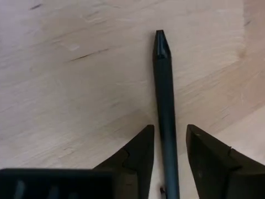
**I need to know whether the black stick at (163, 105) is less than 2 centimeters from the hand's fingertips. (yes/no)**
no

